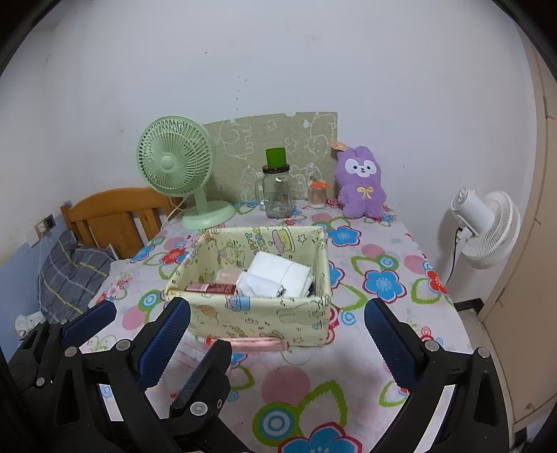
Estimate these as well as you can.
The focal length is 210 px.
| depth at pixel (149, 153) | 433 millimetres |
| pixel (277, 112) distance from lens | 564 millimetres |
| pixel (285, 336) z-depth | 240 millimetres |
| further back: pixel (242, 279) or pixel (233, 66) | Pixel (233, 66) |
| pixel (399, 254) vs pixel (138, 234) nearer | Pixel (399, 254) |
| pixel (242, 279) / pixel (285, 336) distance | 89 millimetres |
| straight-line distance pixel (399, 254) to pixel (149, 153) | 624 millimetres |
